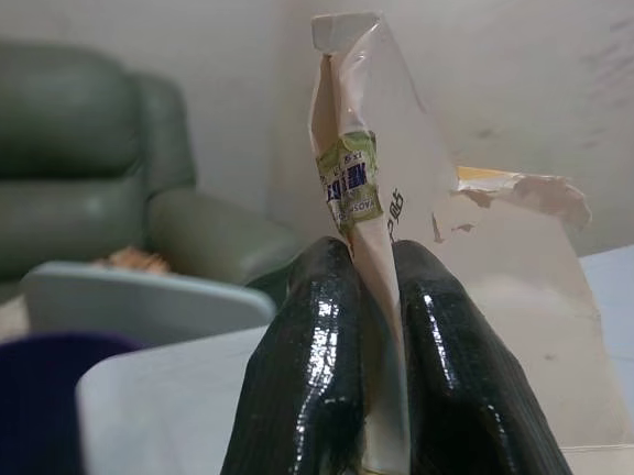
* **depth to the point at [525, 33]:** 79.7 cm
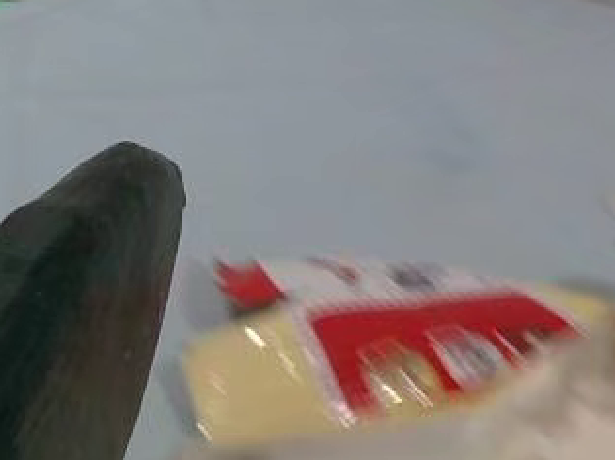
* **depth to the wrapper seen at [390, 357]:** 23.0 cm
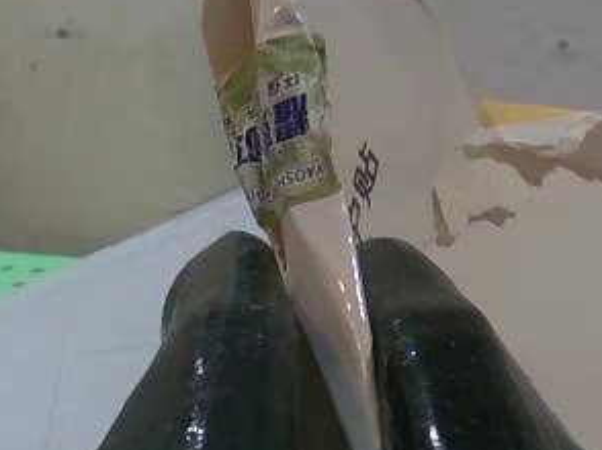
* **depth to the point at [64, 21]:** 95.0 cm
